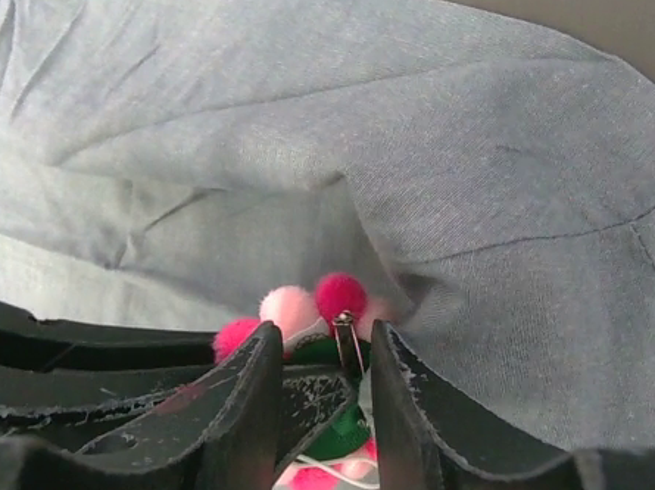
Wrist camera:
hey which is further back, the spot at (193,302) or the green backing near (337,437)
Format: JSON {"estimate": "spot at (193,302)"}
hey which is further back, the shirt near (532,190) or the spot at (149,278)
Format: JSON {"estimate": "spot at (149,278)"}
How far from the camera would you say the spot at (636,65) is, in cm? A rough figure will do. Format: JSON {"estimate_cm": 15}
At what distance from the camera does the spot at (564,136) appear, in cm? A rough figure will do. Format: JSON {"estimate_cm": 16}
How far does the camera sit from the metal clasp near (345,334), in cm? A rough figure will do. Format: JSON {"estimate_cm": 16}
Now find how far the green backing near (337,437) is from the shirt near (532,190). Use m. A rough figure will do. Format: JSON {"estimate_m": 0.09}
